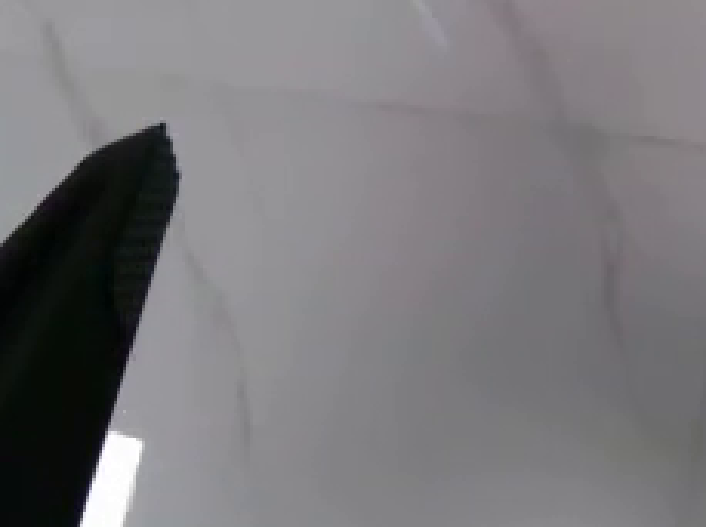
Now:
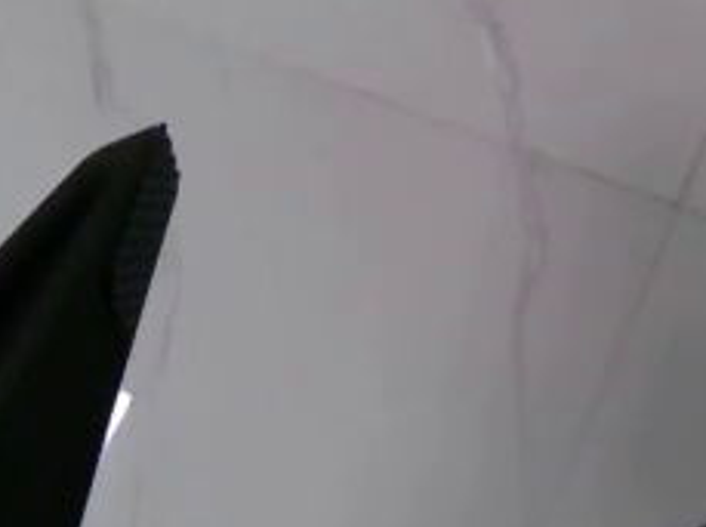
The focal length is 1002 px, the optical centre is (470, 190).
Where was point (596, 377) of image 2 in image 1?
[704, 347]
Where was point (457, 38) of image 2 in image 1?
[471, 27]
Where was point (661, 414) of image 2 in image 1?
out of view
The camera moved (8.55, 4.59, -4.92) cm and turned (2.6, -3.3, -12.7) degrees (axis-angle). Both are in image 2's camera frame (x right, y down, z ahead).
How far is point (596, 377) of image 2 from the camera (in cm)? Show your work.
Match in image 1: (704, 347)
Lens distortion: small
Corrected for the turn = (704, 347) rotated by (-2.6, 3.3, 12.7) degrees = (721, 452)
Disparity in x = 721 - 596 = 125 px
Pixels from centre = 721 - 470 = 251 px
Depth = (focal length * move right - pixels from centre * move ahead) / disparity = (1002 * 8.55 - 251 * (-4.92)) / 125 = (8567.1 - (-1234.92)) / 125 = 9802.02 / 125 = 78.4 cm
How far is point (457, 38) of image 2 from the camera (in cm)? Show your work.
Match in image 1: (471, 27)
Lens distortion: small
Corrected for the turn = (471, 27) rotated by (-2.6, 3.3, 12.7) degrees = (559, 83)
Disparity in x = 559 - 457 = 102 px
Pixels from centre = 559 - 470 = 89 px
Depth = (focal length * move right - pixels from centre * move ahead) / disparity = (1002 * 8.55 - 89 * (-4.92)) / 102 = (8567.1 - (-437.88)) / 102 = 9004.98 / 102 = 88.3 cm
